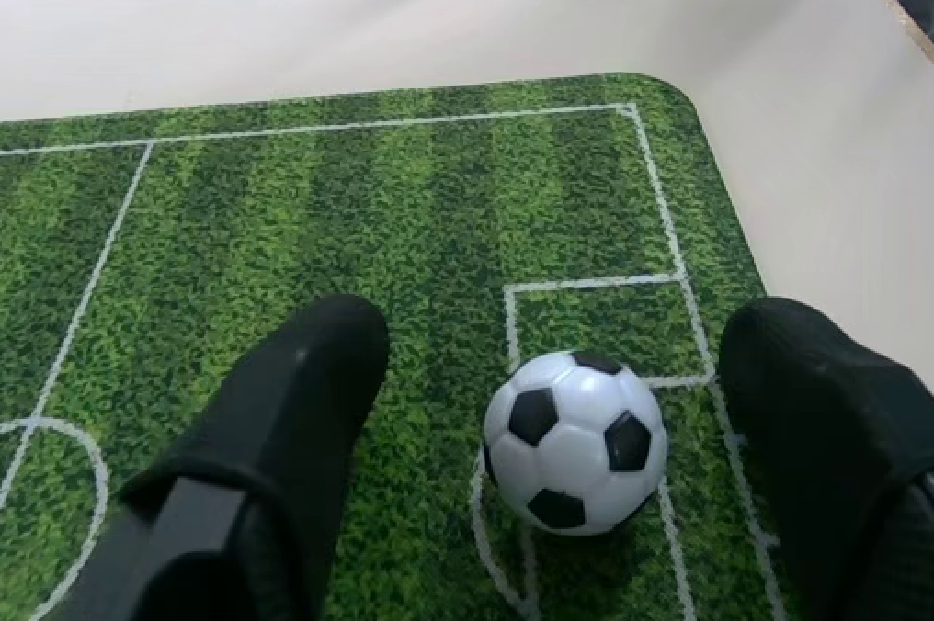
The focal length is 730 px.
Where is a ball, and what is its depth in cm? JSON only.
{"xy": [578, 445], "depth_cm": 8.5}
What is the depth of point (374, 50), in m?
0.188
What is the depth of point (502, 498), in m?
0.099
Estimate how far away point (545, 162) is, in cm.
14.7
